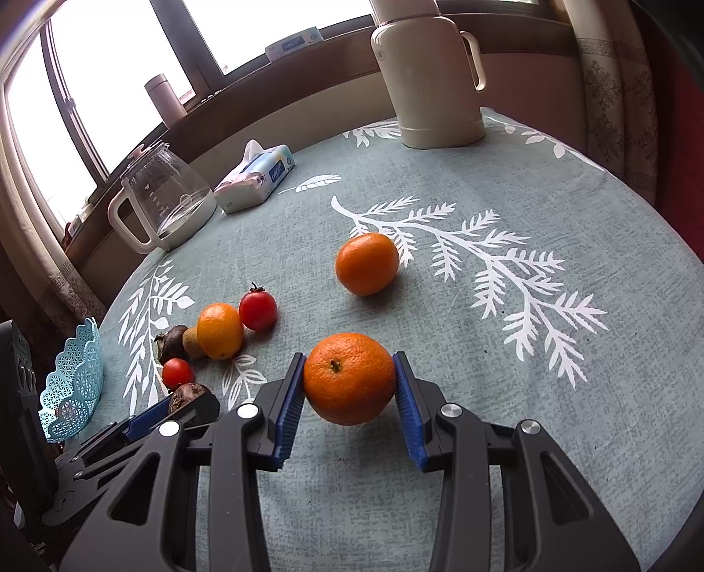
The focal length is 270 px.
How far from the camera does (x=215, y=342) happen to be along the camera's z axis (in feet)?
0.569

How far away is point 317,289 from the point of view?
0.661 ft

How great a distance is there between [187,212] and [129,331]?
0.241 m

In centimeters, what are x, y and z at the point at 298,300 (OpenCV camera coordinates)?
(-3.9, 0.8, 20.2)

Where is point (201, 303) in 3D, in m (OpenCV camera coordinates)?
(-0.156, 0.014, 0.255)

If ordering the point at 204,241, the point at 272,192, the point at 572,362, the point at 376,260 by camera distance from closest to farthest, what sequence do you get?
the point at 572,362 → the point at 376,260 → the point at 204,241 → the point at 272,192

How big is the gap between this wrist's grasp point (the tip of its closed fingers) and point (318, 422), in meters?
0.038

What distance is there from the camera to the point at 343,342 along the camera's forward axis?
0.107m

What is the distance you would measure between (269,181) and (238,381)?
12.41 inches

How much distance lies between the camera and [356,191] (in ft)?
0.902

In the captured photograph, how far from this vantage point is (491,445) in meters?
0.063

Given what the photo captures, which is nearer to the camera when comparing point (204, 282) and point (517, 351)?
point (517, 351)

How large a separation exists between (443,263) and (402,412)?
0.362 feet

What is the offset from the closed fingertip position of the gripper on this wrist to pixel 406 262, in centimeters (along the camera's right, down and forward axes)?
(3.8, -5.6, 5.5)

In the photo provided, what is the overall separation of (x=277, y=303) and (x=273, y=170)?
275 mm

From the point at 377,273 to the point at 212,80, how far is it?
783 mm

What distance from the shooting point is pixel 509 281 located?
142 millimetres

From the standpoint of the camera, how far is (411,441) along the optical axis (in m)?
0.074

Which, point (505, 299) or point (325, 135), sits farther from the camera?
point (325, 135)

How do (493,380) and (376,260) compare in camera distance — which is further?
(376,260)

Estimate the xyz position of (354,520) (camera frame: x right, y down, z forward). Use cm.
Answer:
(0.2, 10.3, 8.9)

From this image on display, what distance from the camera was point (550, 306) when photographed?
0.122 meters

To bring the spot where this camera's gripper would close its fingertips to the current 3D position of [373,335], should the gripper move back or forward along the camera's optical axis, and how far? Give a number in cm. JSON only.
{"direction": "forward", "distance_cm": 2.8}

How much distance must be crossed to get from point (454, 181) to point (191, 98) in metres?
0.777

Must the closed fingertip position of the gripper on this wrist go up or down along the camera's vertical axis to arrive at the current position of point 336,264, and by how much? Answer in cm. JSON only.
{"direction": "up", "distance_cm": 5.3}

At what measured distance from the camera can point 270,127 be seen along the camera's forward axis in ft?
1.710

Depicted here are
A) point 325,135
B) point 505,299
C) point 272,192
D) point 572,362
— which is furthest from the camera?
point 325,135
